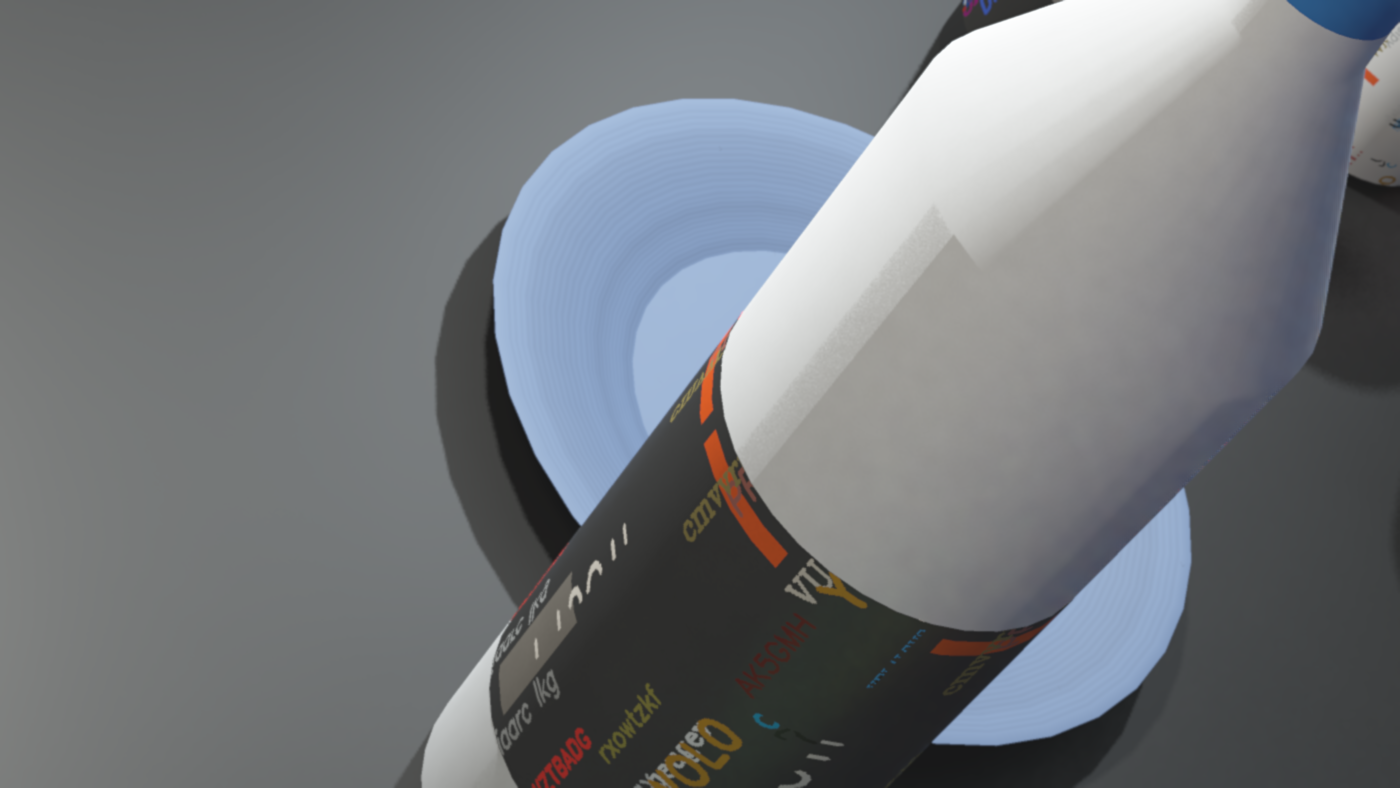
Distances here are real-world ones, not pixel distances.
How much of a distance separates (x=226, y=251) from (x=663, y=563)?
0.211 m

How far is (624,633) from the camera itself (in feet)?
1.980

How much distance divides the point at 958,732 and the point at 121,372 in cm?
22.8

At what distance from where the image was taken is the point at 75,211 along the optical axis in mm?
738

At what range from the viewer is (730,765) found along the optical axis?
0.604 meters

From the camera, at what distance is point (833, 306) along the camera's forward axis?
54.1 centimetres

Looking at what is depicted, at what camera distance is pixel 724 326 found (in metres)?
0.815

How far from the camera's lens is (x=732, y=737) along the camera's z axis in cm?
59.8

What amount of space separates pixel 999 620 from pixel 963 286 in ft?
0.275

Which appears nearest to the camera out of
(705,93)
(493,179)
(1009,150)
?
(1009,150)

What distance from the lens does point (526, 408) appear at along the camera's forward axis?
2.443 feet

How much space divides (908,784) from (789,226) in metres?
0.180

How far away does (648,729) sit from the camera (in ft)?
1.993

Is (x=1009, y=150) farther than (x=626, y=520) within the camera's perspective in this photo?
No

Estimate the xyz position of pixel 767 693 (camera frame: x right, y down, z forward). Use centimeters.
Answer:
(1.3, 6.0, 58.6)

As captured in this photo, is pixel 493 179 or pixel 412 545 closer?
pixel 412 545

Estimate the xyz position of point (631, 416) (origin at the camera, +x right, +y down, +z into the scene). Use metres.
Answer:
(-0.018, 0.006, 0.776)

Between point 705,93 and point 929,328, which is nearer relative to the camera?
point 929,328

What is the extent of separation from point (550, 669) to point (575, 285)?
182 mm

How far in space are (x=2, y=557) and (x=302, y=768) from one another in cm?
8.3

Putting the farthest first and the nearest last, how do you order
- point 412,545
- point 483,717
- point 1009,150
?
point 412,545 > point 483,717 > point 1009,150

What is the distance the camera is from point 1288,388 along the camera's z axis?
92.3 centimetres

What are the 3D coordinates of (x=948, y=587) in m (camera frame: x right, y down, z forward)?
(0.047, 0.037, 0.556)
